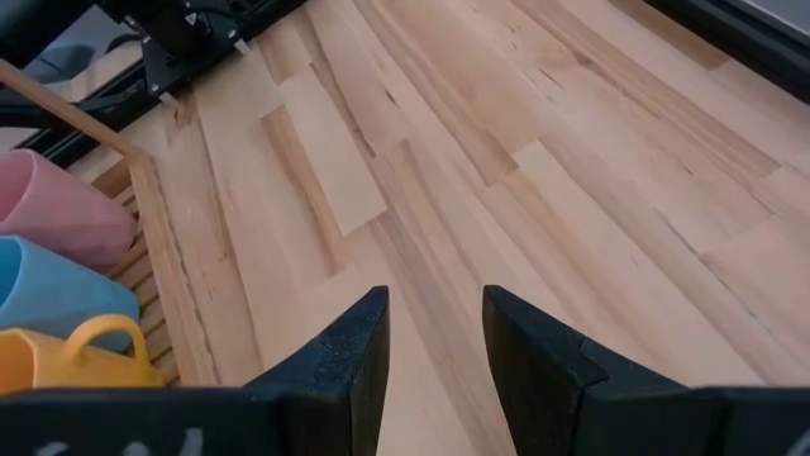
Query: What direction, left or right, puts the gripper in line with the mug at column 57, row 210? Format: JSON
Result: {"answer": "left"}
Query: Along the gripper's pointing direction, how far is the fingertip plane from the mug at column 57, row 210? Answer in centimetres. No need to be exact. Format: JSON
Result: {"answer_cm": 22}
